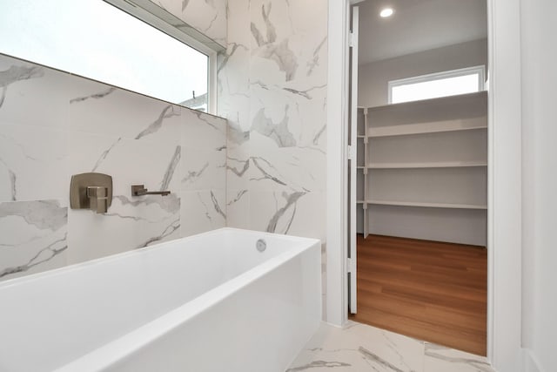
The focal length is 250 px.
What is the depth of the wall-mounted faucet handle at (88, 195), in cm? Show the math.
Edge pixels: (69, 192), (112, 192)
Actual size ≈ 20.7 cm
Apparent size = 112 - 69 = 43 px
Depth = focal length × actual size / apparent size = 250 × 20.7 / 43 = 120.3 cm
